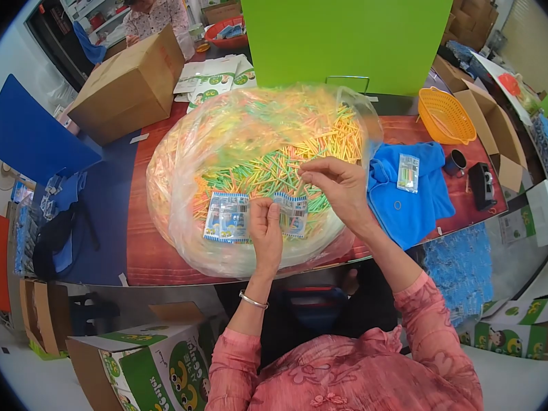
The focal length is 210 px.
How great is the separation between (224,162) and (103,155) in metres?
0.608

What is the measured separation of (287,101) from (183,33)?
0.651 meters

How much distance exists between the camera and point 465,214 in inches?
17.66

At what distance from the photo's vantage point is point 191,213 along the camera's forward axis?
1.457ft

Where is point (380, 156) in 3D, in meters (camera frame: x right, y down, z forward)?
(0.285, -0.133, 0.507)

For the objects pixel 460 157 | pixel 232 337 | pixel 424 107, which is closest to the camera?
pixel 232 337

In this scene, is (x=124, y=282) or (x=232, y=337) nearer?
(x=232, y=337)

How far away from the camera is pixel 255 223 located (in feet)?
1.219

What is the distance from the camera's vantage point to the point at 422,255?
53.5cm

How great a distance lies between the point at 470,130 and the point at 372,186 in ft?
1.651

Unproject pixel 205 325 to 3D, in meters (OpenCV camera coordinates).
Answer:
(-0.237, 0.411, 0.618)

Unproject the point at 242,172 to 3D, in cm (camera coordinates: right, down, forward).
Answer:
(-7.9, -8.2, 51.9)

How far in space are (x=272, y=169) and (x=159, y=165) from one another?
30.0 cm

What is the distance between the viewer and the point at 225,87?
0.635m

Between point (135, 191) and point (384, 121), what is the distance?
2.720 ft

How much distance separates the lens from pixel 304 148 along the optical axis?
52.3cm

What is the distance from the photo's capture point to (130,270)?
506 millimetres

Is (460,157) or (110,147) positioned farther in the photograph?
(110,147)

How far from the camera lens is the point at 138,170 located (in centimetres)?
59.8

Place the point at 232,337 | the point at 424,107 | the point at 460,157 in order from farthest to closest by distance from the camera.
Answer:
the point at 424,107
the point at 460,157
the point at 232,337

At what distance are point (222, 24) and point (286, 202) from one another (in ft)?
3.160

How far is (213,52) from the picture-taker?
2.477ft

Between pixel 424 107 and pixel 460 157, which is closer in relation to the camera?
pixel 460 157
